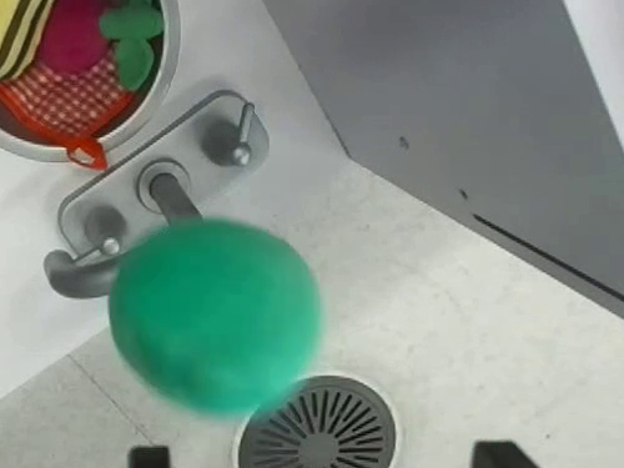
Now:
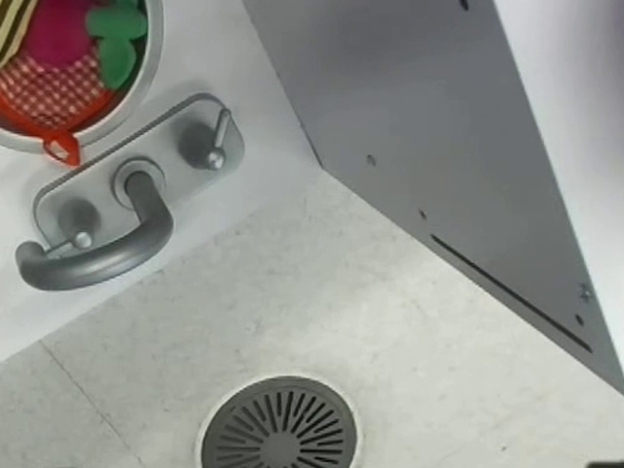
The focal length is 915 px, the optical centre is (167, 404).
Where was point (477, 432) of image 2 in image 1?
[519, 421]
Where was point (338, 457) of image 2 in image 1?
[378, 455]
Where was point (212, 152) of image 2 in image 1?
[238, 148]
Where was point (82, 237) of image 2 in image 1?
[110, 243]
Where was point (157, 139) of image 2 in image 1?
[180, 139]
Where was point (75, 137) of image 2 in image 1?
[99, 142]
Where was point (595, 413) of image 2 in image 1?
out of view
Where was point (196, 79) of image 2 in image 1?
[216, 75]
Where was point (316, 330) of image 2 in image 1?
[347, 327]
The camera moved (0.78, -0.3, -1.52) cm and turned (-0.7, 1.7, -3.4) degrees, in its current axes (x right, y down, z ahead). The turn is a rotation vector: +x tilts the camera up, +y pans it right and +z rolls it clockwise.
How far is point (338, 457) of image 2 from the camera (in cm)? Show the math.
In image 1: (378, 455)
Lens distortion: small
Without the rotation = (378, 455) rotated by (0.7, -1.7, 3.4) degrees = (346, 455)
Parallax in x = 346 - 338 = 8 px, too small to triangulate
Depth ≈ 127.1 cm
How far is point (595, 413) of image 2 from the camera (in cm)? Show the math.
In image 1: out of view, so can't triangulate
Depth ≈ 128.5 cm
